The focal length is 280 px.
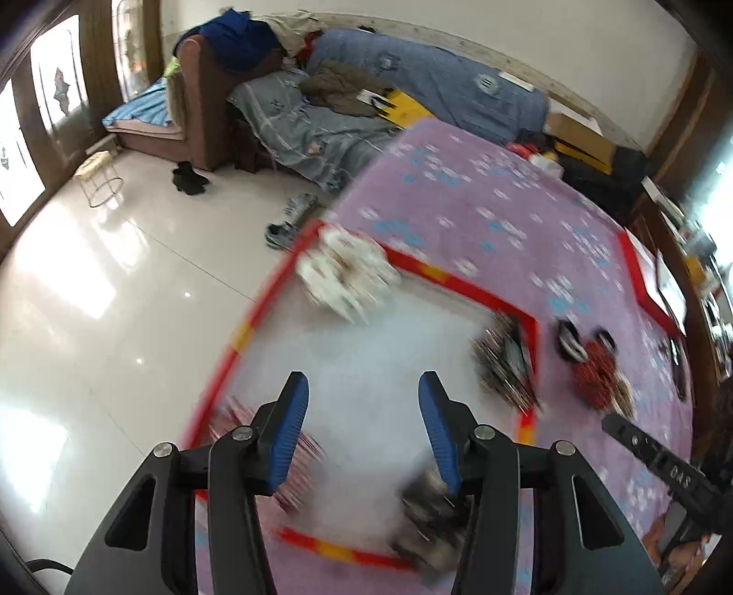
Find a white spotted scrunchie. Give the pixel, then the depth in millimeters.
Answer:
(348,273), 251 millimeters

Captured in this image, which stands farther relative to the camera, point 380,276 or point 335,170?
point 335,170

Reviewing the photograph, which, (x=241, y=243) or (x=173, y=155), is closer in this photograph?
(x=241, y=243)

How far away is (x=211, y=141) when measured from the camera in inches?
50.32

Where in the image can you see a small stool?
(94,164)

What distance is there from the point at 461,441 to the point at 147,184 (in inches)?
87.19

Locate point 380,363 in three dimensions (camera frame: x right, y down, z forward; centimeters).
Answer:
(1.3, 5.0, 23.9)

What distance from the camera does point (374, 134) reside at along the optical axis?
1141 millimetres

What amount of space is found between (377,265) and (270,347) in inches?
4.67

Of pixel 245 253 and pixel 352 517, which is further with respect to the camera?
pixel 245 253

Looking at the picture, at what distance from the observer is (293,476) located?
0.531ft

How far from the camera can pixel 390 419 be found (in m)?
0.22

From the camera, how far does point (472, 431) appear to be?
80mm

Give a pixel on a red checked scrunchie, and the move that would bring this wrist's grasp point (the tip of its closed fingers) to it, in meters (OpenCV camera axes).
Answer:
(302, 471), offset (-0.043, 0.079, 0.036)

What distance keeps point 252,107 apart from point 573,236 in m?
1.50

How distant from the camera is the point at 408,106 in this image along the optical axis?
1187 millimetres

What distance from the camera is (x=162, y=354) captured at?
3.054 feet

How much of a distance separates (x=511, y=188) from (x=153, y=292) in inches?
55.89

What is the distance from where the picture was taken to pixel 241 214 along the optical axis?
4.374 ft

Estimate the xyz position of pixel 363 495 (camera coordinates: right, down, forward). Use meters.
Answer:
(-0.001, 0.146, 0.182)
